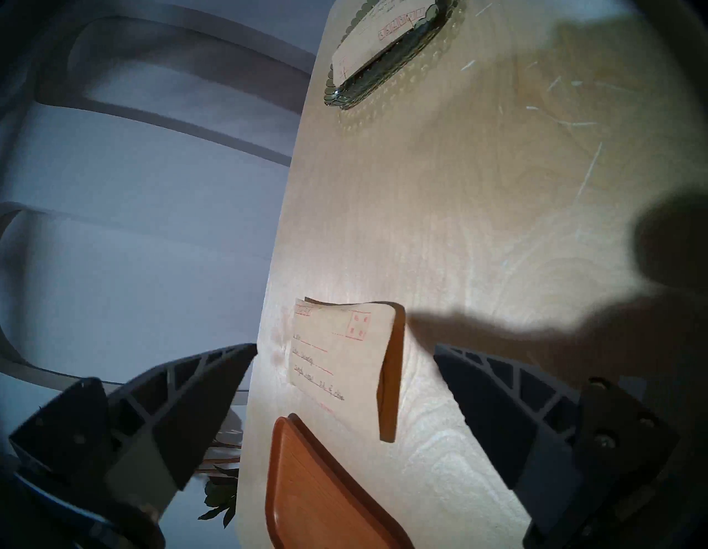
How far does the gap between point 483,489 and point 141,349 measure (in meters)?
1.65

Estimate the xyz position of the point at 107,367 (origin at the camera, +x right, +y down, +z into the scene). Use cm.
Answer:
(-123.9, 48.3, 116.5)

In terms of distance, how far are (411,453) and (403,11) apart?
0.35 metres

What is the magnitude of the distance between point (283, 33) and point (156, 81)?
814 millimetres

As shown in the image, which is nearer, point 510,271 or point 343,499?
point 510,271

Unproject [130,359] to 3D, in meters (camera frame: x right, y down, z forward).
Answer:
(-1.132, 0.444, 1.224)

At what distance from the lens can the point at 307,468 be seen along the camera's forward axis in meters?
0.24

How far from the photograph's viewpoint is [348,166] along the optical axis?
28.9cm

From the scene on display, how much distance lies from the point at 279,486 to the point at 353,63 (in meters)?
0.51

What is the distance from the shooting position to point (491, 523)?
0.10 meters

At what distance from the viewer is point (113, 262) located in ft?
3.92

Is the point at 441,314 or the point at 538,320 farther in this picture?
the point at 441,314

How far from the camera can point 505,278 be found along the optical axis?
0.12 m

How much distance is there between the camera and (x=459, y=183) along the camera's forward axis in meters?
0.16

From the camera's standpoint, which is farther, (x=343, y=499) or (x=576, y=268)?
(x=343, y=499)

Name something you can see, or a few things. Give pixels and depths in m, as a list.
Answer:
- loose envelope (338, 353): 0.199 m

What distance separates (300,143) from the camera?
1.555 feet

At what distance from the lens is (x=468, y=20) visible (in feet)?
0.54
